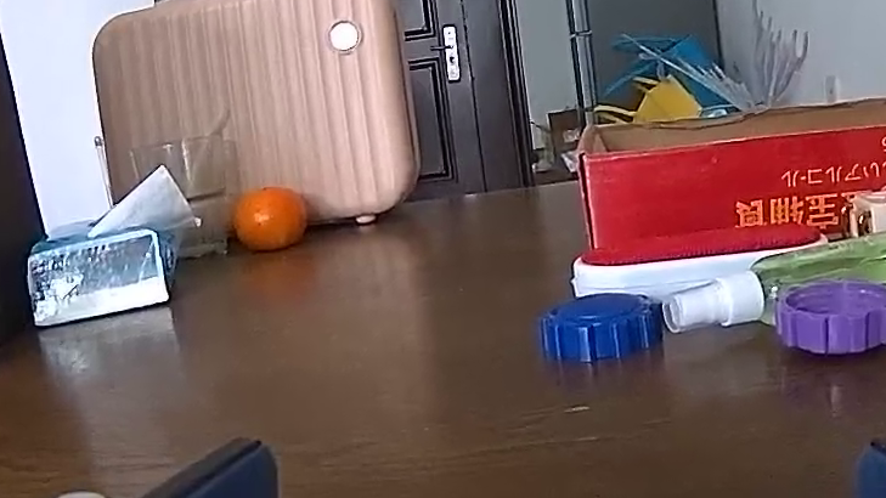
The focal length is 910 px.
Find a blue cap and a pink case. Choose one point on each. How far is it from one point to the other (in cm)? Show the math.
Blue cap: at (591, 329), depth ≈ 39.0 cm
Pink case: at (294, 60), depth ≈ 80.1 cm
Difference in the image plane ≈ 32.7 cm
Depth difference = 80.1 − 39.0 = 41.1 cm
Total distance = √(difference in the image plane² + depth difference²) = √(32.7² + 41.1²) = 52.5 cm
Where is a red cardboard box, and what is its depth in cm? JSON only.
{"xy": [788, 164], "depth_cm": 52.3}
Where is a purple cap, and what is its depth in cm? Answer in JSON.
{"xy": [820, 318], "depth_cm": 34.8}
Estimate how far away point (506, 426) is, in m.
0.329
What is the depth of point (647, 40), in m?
3.149
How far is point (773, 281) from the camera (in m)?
0.400
